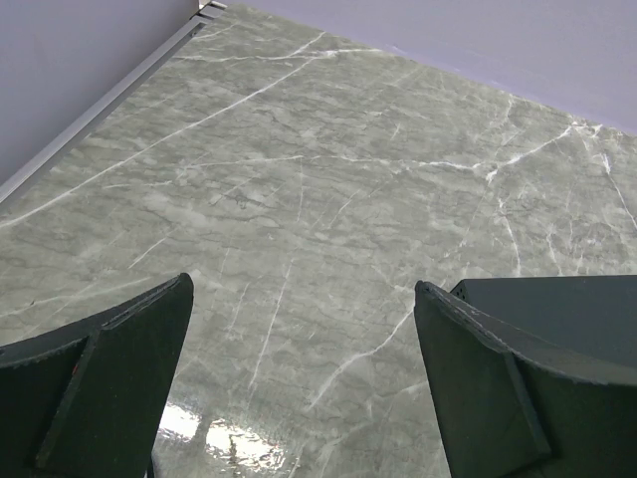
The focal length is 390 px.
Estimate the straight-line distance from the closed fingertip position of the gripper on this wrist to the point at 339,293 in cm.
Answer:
11.2

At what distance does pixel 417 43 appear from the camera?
1.438ft

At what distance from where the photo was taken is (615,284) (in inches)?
10.45

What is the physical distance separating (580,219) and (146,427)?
369 mm

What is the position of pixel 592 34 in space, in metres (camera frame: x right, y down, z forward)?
(0.273, -0.205, 0.382)

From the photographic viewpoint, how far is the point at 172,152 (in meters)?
0.304

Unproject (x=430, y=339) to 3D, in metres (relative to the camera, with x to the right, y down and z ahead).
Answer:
(0.038, 0.032, 0.129)

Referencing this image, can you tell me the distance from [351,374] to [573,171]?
1.021ft

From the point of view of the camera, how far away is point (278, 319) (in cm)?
24.0

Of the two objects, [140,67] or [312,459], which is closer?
[312,459]

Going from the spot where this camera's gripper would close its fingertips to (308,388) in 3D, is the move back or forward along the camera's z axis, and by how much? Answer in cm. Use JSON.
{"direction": "forward", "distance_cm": 7.0}

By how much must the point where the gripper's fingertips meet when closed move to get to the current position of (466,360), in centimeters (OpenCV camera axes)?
(4.4, 1.3, -5.1)

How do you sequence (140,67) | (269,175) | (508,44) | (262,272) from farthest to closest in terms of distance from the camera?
(508,44) → (140,67) → (269,175) → (262,272)

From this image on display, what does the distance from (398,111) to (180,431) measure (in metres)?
0.330

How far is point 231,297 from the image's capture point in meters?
0.243

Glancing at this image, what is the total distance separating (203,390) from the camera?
210 millimetres

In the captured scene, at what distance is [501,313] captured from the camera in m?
0.239

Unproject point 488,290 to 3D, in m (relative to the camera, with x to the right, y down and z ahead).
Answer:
(0.109, 0.031, 0.247)

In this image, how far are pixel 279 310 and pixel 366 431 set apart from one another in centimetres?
8.6

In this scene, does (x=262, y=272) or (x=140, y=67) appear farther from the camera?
(x=140, y=67)

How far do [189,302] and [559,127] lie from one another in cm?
43.7

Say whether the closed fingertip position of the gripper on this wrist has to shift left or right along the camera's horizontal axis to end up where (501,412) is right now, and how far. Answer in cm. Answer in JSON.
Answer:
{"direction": "right", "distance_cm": 4.4}

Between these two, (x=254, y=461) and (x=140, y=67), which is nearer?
(x=254, y=461)

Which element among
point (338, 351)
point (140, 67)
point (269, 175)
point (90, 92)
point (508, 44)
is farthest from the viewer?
point (508, 44)

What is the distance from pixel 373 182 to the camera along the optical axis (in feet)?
1.054

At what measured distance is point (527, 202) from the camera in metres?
0.339

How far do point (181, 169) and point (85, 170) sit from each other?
0.220 ft
